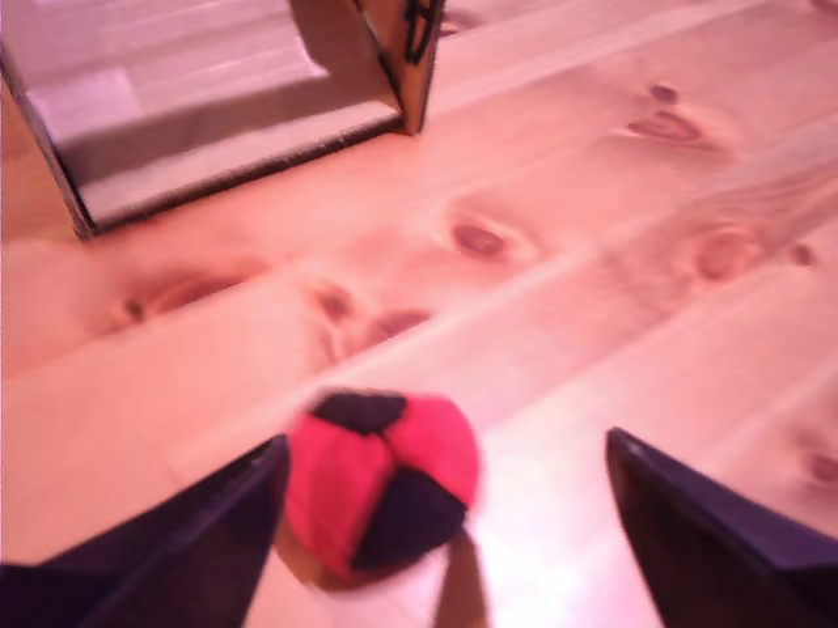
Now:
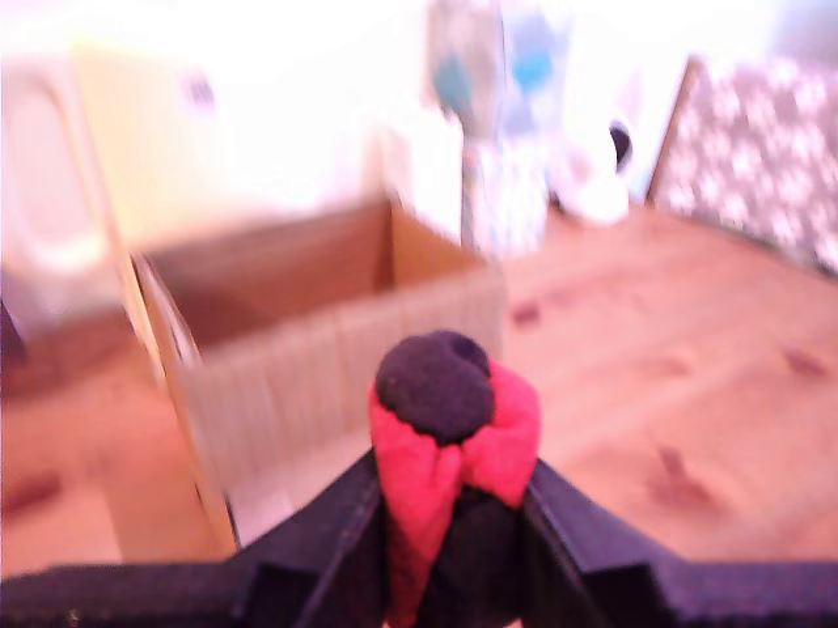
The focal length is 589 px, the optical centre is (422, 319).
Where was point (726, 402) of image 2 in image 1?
[733, 38]
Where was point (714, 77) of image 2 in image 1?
out of view
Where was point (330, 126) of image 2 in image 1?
out of view
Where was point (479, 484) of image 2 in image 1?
moved
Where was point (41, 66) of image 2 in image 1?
out of view
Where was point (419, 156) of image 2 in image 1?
out of view
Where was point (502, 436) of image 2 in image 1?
moved
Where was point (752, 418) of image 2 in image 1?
[762, 57]
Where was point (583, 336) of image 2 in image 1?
out of view
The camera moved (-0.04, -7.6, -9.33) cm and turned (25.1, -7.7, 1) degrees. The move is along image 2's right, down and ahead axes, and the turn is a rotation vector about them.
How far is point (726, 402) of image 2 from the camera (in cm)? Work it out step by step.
Match in image 1: (733, 38)
Lens distortion: small
Corrected for the turn = (733, 38) rotated by (-25.1, 7.7, -1) degrees = (800, 299)
Shift in y = 299 − 402 = -103 px
Pixels from centre = 299 − 319 = -20 px
Depth = (focal length × move down − pixels from centre × move ahead) / shift = (589 × (-7.6) − (-20) × (-9.33)) / (-103) = (-4476.4 − 186.6) / (-103) = -4663 / (-103) = 45.3 cm
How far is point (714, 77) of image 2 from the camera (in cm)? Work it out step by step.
Match in image 1: out of view, so can't triangulate
Depth ≈ 72.4 cm
